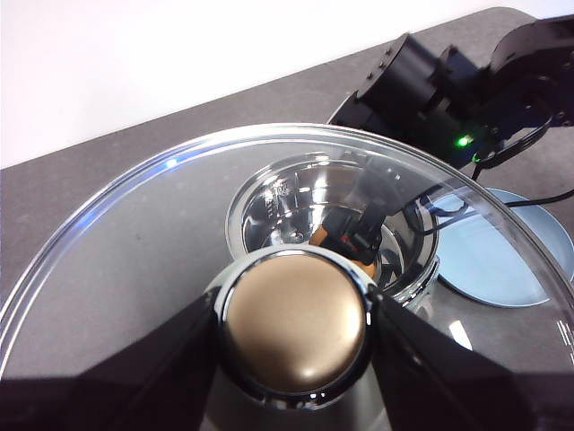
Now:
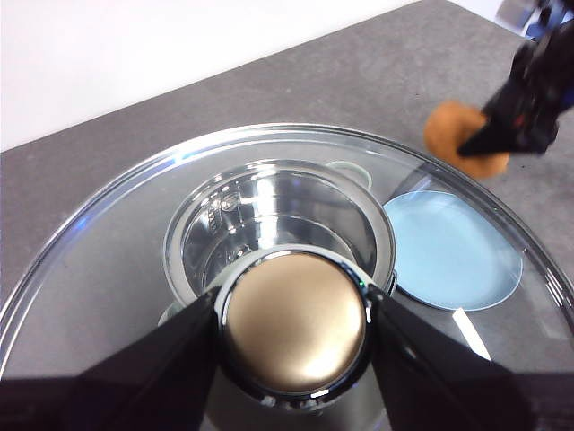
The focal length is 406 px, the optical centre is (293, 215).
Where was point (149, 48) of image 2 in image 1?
[222, 51]
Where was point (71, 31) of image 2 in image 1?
[157, 35]
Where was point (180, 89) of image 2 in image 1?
[247, 90]
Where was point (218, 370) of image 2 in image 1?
on the gripper
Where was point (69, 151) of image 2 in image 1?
[148, 141]
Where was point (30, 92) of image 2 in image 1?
[120, 88]
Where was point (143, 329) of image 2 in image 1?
hidden
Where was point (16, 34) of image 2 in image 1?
[111, 35]
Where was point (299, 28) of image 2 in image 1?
[361, 35]
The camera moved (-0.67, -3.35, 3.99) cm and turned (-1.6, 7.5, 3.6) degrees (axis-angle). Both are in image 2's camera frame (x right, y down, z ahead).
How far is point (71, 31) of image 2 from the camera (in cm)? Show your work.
Same point in image 1: (157, 35)
Lens distortion: small
Corrected for the turn = (157, 35) rotated by (1.6, -7.5, -3.6) degrees = (80, 22)
Disparity in x = 80 - 71 = 9 px, too small to triangulate
Depth by eye ~ 64.8 cm
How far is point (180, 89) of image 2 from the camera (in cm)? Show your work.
Same point in image 1: (247, 90)
Lens distortion: small
Corrected for the turn = (247, 90) rotated by (1.6, -7.5, -3.6) degrees = (183, 79)
Disparity in y = 79 - 89 = -10 px
Pixels from centre = 79 - 215 = -136 px
Depth = (focal length * move down - pixels from centre * move ahead) / disparity = (406 * (-3.35) - (-136) * 3.99) / (-10) = (-1360.1 - (-542.64)) / (-10) = -817.46 / (-10) = 81.7 cm
